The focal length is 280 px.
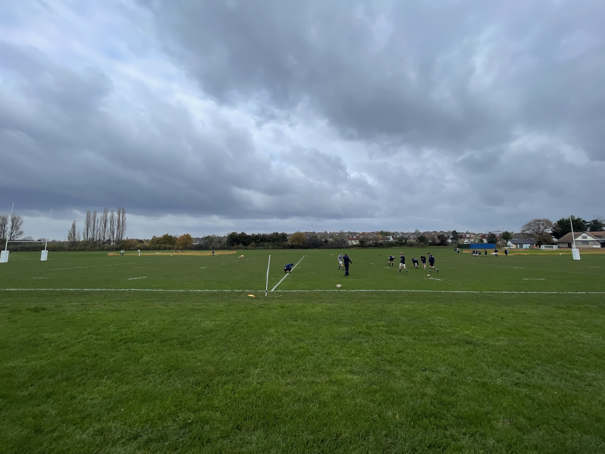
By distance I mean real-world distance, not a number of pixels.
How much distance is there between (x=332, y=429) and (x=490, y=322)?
19.6 feet

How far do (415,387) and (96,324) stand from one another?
286 inches

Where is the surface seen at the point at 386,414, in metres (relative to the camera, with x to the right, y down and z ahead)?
(0.98, 2.18, 3.26)

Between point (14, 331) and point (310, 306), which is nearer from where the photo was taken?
point (14, 331)

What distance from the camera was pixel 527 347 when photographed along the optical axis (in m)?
5.32

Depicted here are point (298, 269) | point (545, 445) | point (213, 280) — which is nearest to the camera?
point (545, 445)

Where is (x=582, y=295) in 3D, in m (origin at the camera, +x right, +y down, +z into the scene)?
(11.41, 2.79, 11.45)

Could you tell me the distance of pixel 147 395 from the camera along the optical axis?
12.0ft

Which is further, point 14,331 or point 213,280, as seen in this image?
point 213,280

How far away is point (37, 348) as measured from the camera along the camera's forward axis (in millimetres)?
5238

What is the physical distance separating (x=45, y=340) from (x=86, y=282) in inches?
531

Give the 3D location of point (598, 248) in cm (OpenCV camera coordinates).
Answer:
(6884, 511, 6525)

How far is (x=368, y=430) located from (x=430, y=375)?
67.3 inches

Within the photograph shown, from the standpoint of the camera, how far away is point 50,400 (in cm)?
353

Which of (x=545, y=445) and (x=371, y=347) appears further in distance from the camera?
(x=371, y=347)

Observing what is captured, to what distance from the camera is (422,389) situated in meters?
3.79

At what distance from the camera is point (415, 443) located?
2.82 m

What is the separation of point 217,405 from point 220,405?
4cm

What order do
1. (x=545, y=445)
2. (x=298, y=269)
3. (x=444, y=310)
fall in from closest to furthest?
(x=545, y=445) < (x=444, y=310) < (x=298, y=269)

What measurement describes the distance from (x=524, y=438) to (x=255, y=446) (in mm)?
2741

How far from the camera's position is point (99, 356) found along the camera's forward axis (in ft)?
16.3

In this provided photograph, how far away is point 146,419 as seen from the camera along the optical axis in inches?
124

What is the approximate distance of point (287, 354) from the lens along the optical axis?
4996mm
